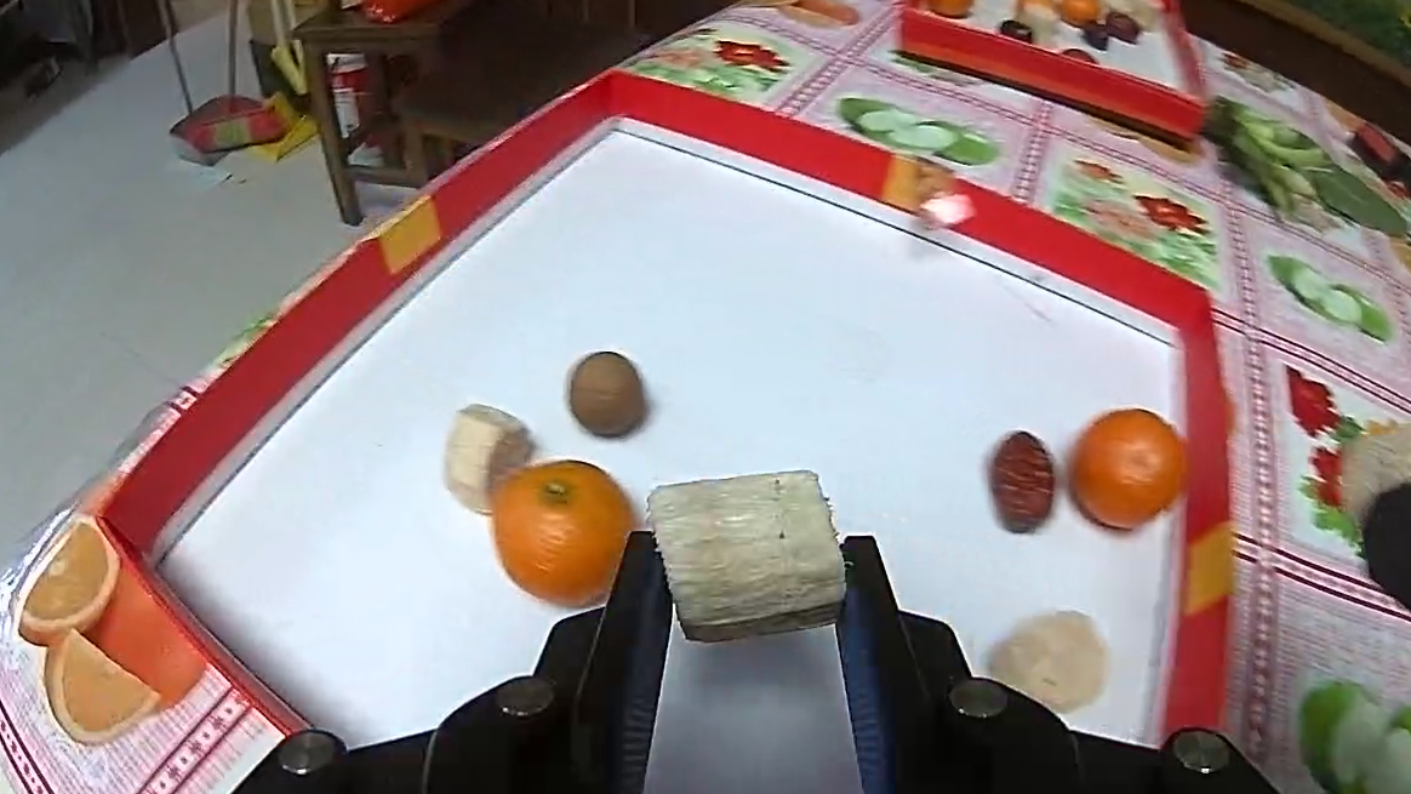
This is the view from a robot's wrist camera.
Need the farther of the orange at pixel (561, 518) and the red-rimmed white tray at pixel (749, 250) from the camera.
I'd go with the red-rimmed white tray.
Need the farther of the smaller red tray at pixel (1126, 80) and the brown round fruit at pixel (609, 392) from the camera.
I'd go with the smaller red tray.
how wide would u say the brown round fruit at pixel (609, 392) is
It's about 0.020 metres across.
